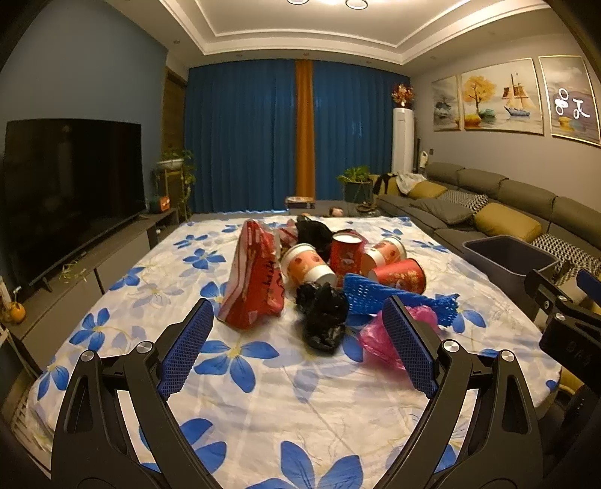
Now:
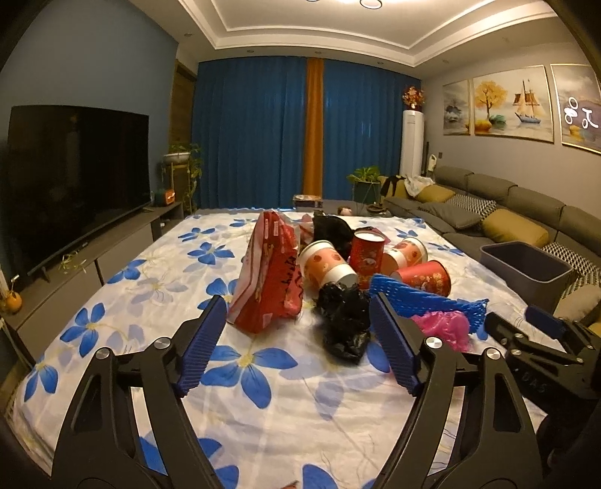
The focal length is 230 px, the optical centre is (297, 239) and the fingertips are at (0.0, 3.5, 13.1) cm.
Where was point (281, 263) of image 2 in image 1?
[262, 266]
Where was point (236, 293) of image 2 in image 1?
[226, 294]
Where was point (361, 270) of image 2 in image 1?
[340, 270]
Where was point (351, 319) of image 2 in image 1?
[326, 314]
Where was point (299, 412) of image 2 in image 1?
[279, 396]
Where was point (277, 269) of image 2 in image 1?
[259, 272]
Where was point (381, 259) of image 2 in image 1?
[359, 259]
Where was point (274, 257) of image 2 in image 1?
[256, 262]
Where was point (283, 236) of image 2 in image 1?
[263, 243]
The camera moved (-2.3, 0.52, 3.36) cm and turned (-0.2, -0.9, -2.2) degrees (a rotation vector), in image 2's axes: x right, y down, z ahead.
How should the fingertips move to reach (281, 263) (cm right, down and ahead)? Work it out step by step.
Same point in image 1: (262, 266)
Lens distortion: too large to triangulate
Estimated depth ≈ 25.5 cm
Right of the camera = (x - centre x) × depth / focal length = (281 - 297) × 25.5 / 230 = -1.8 cm
Down from the camera = (y - centre y) × depth / focal length = (263 - 239) × 25.5 / 230 = 2.7 cm
Offset = (right, down, depth) - fingertips = (-1.8, 2.7, 25.5) - (0.0, 3.5, 13.1) = (-1.8, -0.8, 12.4) cm
If I closed now, would that point be between the fingertips? no
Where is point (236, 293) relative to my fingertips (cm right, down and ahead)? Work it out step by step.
Same point in image 1: (226, 294)
Lens distortion: small
Without the rotation = (226, 294) rotated by (0.2, 0.9, 2.2) degrees = (228, 290)
Parallax in x = 228 - 236 = -8 px, too small to triangulate
Estimated depth ≈ 29.6 cm
Right of the camera ≈ -8.2 cm
Down from the camera ≈ 7.2 cm
Offset = (right, down, depth) - fingertips = (-8.2, 7.2, 29.6) - (0.0, 3.5, 13.1) = (-8.2, 3.7, 16.5) cm
If I closed now, would that point be between the fingertips? no
